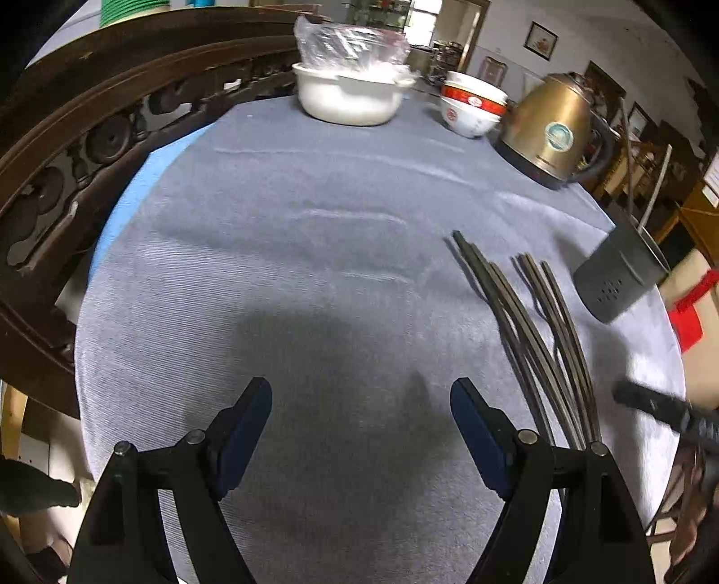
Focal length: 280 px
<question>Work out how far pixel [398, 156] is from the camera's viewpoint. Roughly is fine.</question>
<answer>31 centimeters</answer>
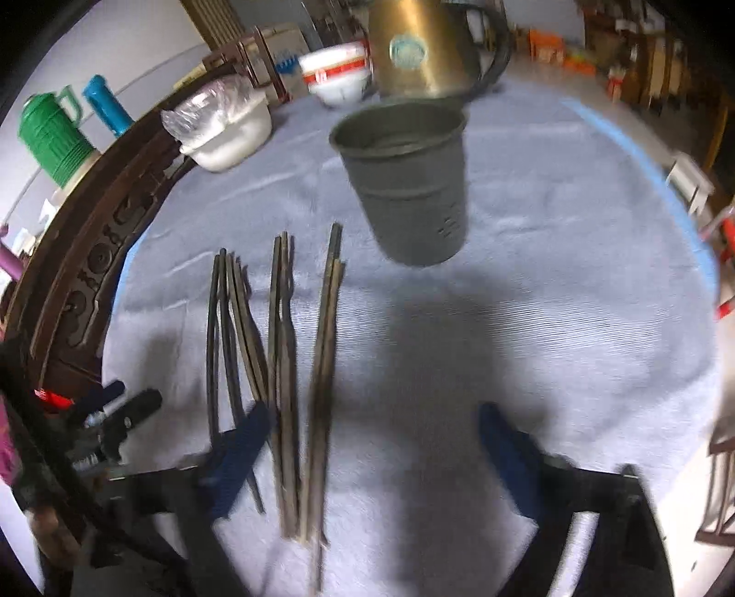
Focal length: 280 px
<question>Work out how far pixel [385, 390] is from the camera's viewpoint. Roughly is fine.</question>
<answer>17 centimeters</answer>
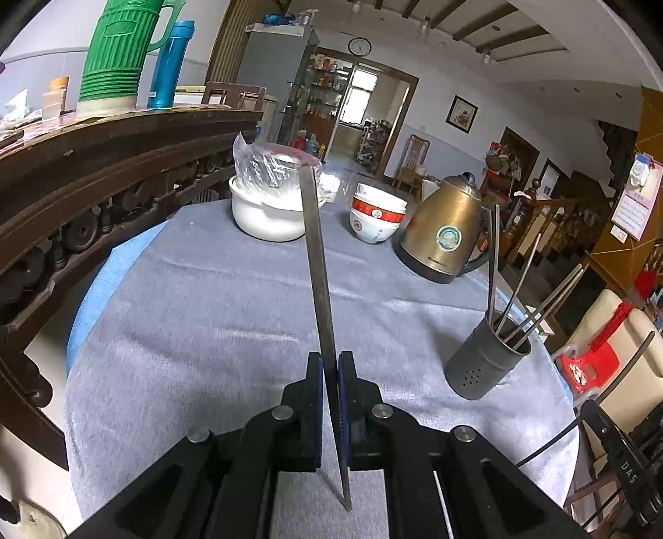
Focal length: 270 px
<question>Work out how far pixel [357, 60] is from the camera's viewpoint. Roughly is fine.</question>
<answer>341 centimeters</answer>
